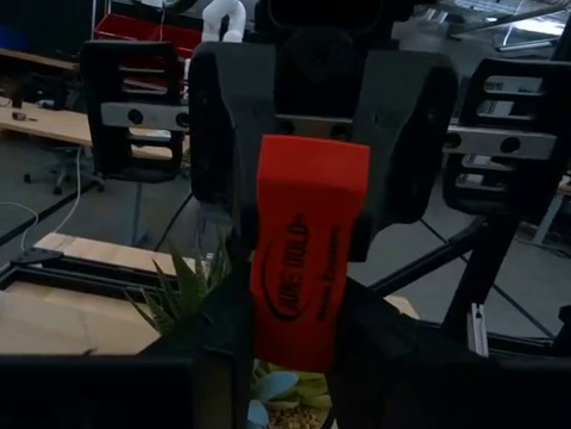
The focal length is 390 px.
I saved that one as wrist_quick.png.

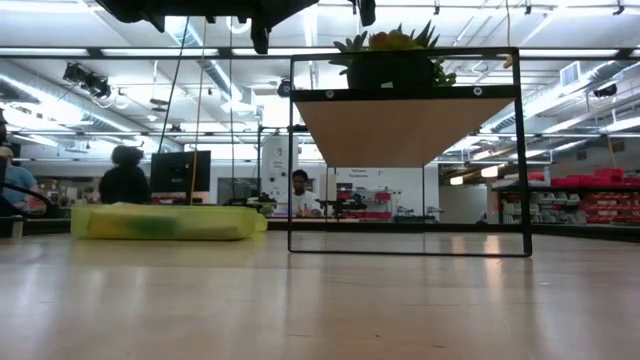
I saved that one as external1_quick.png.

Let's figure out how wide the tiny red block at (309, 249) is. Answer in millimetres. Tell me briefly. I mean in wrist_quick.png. 19 mm wide.
